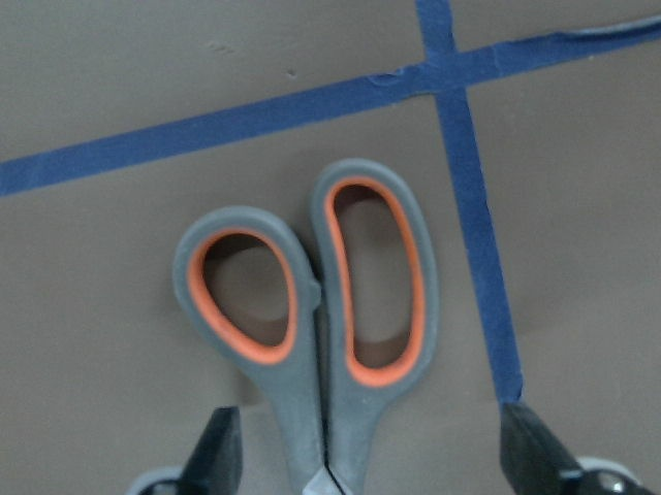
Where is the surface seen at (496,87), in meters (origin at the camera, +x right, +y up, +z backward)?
(0.050, 0.050, -0.146)

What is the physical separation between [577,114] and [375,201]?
0.223 ft

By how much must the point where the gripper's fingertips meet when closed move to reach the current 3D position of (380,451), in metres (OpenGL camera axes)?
(0.004, -0.010, -0.001)

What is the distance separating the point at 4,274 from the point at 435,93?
0.480 ft

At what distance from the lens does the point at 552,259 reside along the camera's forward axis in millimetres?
153

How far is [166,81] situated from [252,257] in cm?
5.9

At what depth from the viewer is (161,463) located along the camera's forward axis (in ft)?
0.526

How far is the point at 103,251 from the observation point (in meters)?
0.151

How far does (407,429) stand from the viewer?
0.160 m

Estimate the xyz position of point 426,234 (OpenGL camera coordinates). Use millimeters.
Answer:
(29, 5, -150)

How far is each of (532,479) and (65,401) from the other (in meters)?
0.144

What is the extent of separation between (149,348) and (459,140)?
4.67 inches

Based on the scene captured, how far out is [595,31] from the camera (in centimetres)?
14.3

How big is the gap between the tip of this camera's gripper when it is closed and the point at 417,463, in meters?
0.022

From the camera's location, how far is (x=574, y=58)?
0.146 meters

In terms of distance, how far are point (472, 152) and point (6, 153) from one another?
0.143 metres

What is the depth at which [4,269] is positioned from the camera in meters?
0.151

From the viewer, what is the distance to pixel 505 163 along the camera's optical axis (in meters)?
0.149

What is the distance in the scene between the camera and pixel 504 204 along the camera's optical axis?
0.496ft

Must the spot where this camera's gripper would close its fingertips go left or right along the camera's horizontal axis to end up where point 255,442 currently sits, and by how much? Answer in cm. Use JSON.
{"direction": "left", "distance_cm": 3.8}

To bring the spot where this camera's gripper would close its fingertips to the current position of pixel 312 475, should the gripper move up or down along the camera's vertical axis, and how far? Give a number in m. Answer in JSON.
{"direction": "down", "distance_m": 0.018}

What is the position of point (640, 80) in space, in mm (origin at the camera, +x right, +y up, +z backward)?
(95, 52, -147)
